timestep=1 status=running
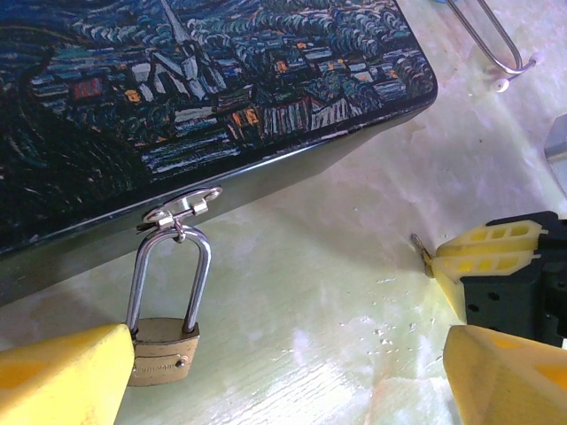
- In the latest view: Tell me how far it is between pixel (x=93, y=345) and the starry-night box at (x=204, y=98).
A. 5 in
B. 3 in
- B.
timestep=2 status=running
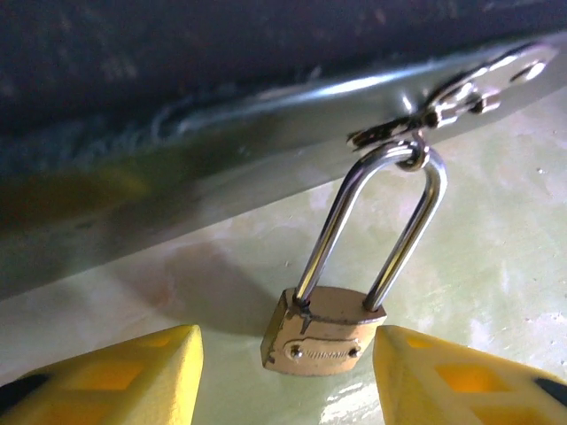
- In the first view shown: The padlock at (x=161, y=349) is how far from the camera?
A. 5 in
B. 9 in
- A.
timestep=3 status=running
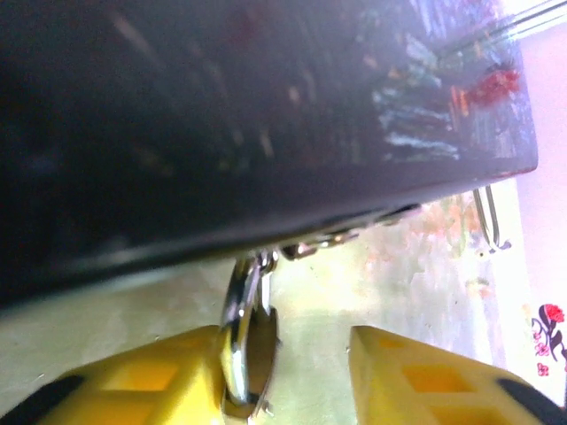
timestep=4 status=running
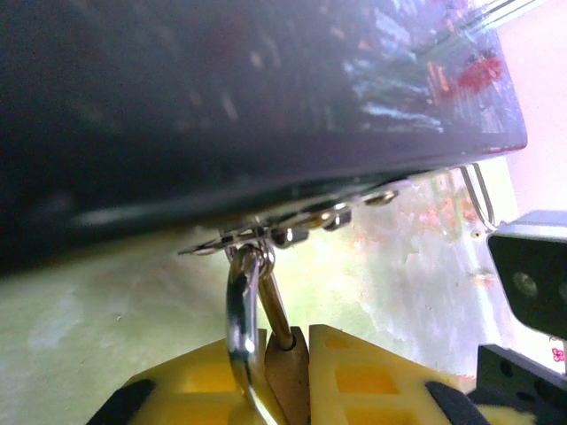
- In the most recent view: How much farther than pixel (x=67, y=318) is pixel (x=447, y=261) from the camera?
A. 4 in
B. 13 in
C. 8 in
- C.
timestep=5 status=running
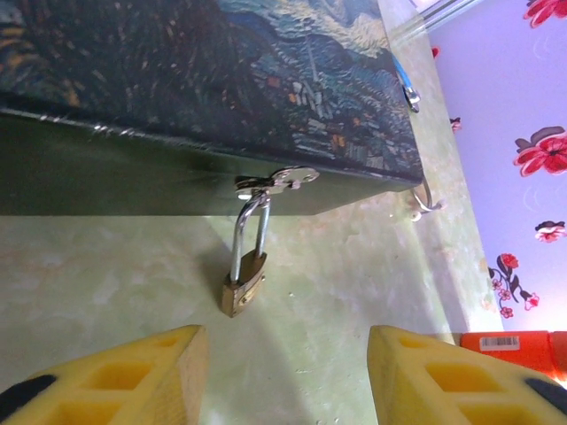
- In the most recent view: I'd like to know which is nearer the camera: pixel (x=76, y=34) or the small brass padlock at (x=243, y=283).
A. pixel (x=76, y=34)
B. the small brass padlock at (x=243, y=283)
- A.
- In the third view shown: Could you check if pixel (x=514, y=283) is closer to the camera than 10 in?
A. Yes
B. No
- B.
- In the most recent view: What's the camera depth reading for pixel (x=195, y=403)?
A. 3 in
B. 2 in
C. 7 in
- A.
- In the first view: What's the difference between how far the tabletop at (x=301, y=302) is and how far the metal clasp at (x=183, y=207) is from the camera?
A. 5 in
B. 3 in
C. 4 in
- C.
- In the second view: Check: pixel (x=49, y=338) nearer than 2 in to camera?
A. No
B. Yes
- A.
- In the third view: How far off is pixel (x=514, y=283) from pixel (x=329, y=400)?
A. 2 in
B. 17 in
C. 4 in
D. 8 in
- B.
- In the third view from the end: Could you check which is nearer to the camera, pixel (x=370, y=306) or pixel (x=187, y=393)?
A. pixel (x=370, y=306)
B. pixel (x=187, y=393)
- B.
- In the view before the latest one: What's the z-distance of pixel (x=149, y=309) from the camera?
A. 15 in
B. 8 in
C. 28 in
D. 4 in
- D.
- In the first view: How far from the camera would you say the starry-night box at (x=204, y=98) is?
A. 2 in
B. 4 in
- B.
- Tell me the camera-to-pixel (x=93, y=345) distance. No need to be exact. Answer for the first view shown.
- 3 in.
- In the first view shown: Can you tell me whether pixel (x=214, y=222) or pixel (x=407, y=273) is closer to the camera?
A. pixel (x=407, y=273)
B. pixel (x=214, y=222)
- B.
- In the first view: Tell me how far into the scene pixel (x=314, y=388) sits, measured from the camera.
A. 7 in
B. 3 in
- A.
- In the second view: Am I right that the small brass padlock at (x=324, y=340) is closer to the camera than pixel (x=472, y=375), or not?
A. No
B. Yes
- A.
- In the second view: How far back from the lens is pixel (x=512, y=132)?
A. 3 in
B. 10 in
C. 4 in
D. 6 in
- D.
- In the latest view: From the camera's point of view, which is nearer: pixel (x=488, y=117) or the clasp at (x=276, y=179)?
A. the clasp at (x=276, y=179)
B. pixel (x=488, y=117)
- A.
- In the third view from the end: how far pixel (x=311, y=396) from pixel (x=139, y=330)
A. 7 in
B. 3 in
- B.
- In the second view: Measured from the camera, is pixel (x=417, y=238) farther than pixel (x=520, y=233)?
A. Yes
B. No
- B.
